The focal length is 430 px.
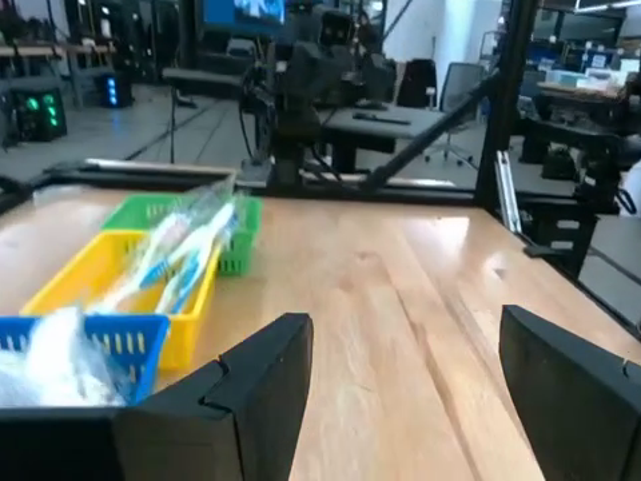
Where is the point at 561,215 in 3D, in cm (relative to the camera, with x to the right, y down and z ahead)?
(45.6, -4.7, 77.5)

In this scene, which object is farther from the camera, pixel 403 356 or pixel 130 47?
pixel 130 47

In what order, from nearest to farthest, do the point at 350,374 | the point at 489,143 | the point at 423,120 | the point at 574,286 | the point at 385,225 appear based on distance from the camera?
the point at 350,374 → the point at 574,286 → the point at 385,225 → the point at 489,143 → the point at 423,120

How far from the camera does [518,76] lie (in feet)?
2.237

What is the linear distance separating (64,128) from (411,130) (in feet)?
14.814

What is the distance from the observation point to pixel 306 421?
299mm

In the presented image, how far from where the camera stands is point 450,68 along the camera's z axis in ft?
16.109

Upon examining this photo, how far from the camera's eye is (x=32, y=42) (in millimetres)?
4448

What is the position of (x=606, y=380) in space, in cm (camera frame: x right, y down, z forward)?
(4.5, 2.2, 6.3)

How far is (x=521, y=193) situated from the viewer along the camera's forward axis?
797 millimetres

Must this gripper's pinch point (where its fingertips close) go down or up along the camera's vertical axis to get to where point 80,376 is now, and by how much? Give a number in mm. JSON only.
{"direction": "down", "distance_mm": 44}

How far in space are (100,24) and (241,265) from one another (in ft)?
19.227

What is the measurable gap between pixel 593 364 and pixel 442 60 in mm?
5563

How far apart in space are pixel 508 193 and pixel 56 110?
480.4 centimetres

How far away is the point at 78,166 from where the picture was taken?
75.8cm

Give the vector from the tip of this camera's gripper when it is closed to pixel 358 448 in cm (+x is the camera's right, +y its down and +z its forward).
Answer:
(0.4, 11.6, 17.1)

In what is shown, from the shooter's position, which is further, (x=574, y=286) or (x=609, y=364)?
(x=574, y=286)

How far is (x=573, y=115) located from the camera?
730 mm

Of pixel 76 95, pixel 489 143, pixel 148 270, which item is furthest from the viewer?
pixel 76 95

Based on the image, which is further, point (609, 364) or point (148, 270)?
point (148, 270)

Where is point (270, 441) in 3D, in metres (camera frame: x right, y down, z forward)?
(-0.008, 0.035, 0.075)

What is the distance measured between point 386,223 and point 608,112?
43.3 centimetres

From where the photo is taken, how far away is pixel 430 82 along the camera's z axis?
491.9cm

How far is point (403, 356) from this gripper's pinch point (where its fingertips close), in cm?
27.7

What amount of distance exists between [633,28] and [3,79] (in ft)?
20.414

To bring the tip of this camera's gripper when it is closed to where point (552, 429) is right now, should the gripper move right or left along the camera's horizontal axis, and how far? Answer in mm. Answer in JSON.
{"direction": "right", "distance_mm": 23}

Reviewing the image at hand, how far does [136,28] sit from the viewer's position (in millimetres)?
5378
